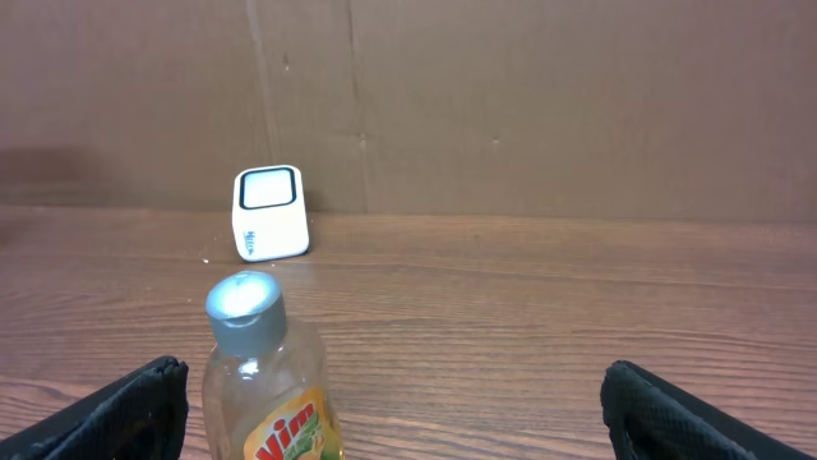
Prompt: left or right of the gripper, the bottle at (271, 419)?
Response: Left

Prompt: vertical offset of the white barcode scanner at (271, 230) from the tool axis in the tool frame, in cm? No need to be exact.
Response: 14 centimetres down

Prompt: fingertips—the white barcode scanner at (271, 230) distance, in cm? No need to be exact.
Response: 45 centimetres

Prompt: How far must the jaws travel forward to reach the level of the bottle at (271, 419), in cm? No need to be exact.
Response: 6 centimetres

